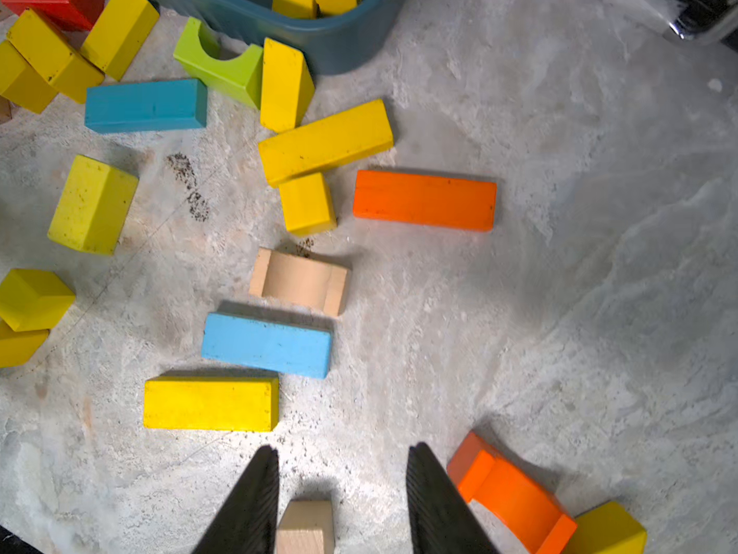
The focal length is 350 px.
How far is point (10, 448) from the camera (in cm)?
26.0
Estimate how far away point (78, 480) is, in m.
0.254
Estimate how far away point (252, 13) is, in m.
0.203
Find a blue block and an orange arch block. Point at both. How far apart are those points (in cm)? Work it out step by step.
Blue block: at (250, 342), depth ≈ 23.4 cm
Orange arch block: at (489, 481), depth ≈ 20.6 cm
Difference across the image ≈ 16.3 cm
Depth difference = 23.4 − 20.6 = 2.8 cm
Straight-line distance = √(difference across the image² + depth difference²) = √(16.3² + 2.8²) = 16.5 cm
